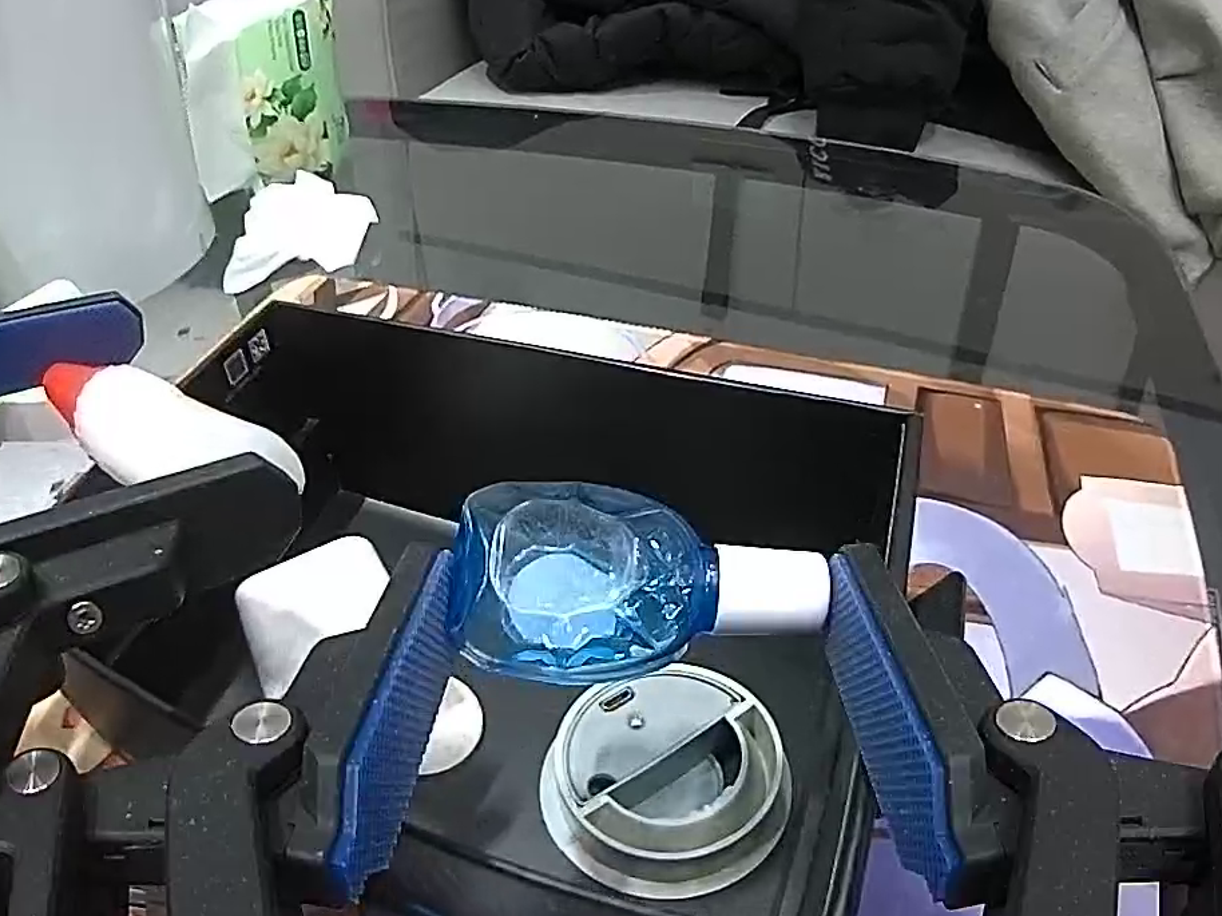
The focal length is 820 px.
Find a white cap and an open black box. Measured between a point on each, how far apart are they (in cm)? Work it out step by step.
White cap: pixel (772, 594), depth ≈ 11.5 cm
Open black box: pixel (604, 427), depth ≈ 20.2 cm
Gap in the image plane ≈ 3.3 cm
Depth gap = 20.2 − 11.5 = 8.7 cm
Distance = √(gap in the image plane² + depth gap²) = √(3.3² + 8.7²) = 9.3 cm
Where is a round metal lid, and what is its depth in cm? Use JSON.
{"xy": [671, 774], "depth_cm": 16.2}
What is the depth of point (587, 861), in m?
0.15
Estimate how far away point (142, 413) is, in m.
0.12
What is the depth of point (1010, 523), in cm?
24.3
